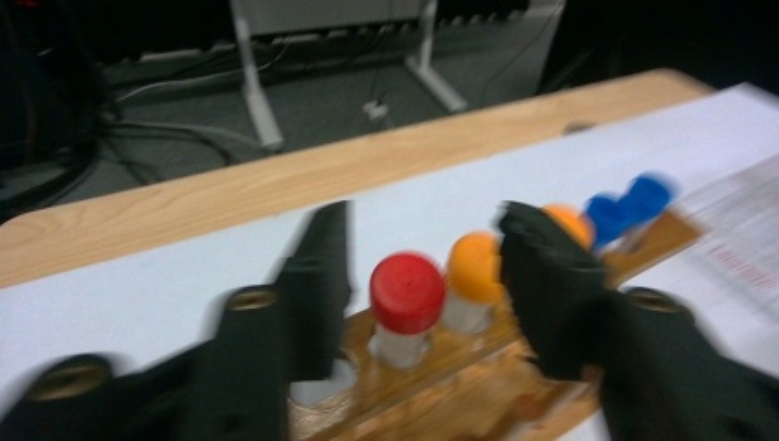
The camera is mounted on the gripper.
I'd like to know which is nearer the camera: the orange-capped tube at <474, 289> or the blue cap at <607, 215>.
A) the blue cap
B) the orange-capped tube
B
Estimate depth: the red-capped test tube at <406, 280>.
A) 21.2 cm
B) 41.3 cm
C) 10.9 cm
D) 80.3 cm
C
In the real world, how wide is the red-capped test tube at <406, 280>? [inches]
0.7 in.
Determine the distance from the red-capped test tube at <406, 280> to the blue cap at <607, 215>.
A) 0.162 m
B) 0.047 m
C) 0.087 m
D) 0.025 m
C
